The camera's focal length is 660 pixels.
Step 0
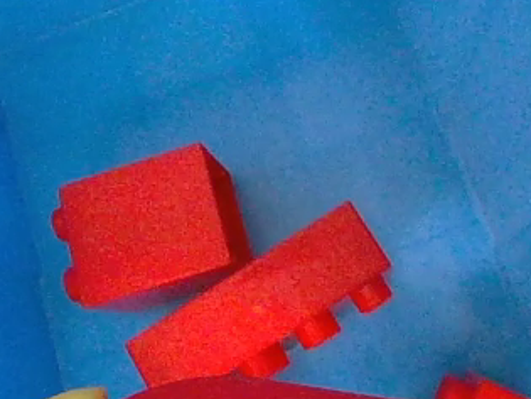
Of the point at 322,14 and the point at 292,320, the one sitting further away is the point at 322,14.
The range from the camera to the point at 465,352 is 6.9 inches.
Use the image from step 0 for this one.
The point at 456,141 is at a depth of 7.1 inches.
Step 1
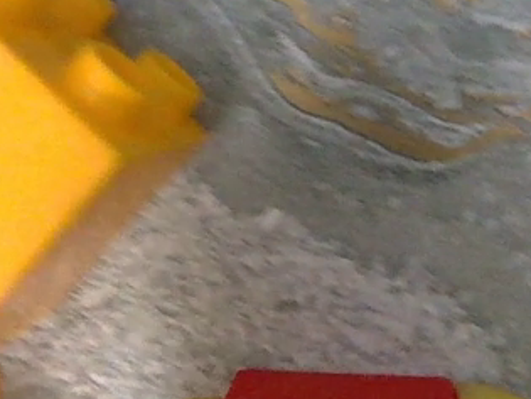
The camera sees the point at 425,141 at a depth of 3.5 inches.
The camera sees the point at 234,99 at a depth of 3.7 inches.
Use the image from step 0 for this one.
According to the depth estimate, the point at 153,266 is 6.3 inches from the camera.
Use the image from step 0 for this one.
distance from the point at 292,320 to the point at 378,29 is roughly 3.6 inches
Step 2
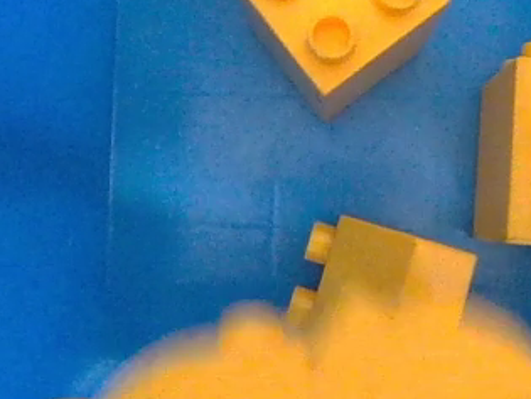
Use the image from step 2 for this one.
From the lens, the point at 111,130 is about 6.6 inches away.
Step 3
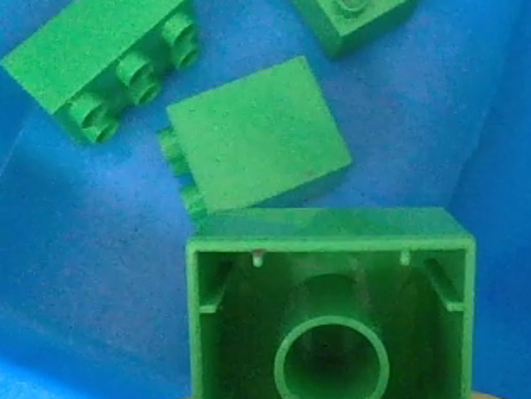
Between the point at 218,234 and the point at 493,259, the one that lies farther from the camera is the point at 493,259.
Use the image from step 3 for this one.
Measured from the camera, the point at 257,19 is 8.0 inches away.
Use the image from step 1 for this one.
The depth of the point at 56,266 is 3.1 inches.
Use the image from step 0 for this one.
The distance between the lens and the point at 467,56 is 5.6 inches.
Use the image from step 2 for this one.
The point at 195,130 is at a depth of 6.6 inches.
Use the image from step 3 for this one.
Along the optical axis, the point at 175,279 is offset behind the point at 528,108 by 1.1 inches.
